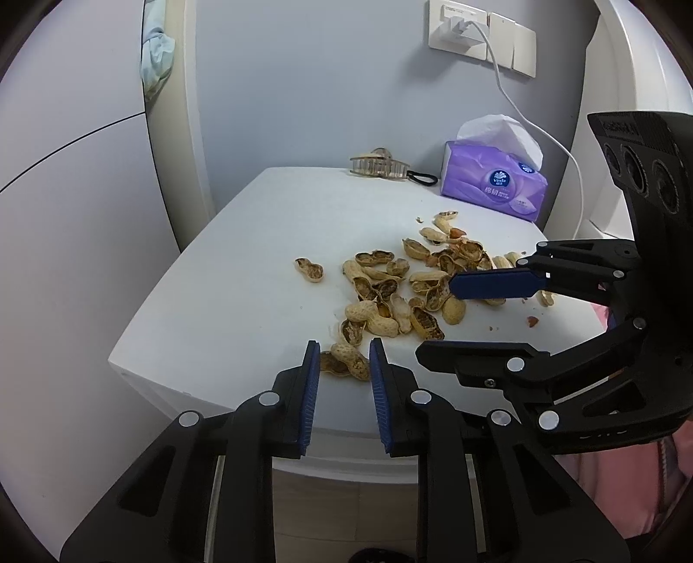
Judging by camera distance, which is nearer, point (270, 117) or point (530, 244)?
point (530, 244)

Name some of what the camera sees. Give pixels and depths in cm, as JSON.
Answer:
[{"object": "white table", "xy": [243, 260], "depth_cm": 19.6}, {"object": "purple tissue pack", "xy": [494, 186], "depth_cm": 26.9}]

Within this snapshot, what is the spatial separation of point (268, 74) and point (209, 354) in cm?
36.3

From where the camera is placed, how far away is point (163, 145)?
30.7cm

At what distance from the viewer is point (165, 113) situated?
27.4cm

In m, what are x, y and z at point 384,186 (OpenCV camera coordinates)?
(0.049, -0.120, 0.316)

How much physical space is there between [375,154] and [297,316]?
0.862 ft

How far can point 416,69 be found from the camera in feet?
0.87

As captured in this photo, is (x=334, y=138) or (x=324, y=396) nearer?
(x=324, y=396)

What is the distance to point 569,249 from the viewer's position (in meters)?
0.12

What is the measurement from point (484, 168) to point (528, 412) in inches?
11.19

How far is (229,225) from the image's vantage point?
0.24m

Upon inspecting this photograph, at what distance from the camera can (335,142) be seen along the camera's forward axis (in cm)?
35.0

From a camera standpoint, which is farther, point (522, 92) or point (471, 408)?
point (522, 92)

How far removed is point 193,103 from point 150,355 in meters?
0.37

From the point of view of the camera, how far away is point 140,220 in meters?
0.28

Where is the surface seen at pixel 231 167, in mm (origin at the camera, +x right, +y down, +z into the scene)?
(-184, -184, 373)

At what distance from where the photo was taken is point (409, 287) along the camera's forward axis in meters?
0.18
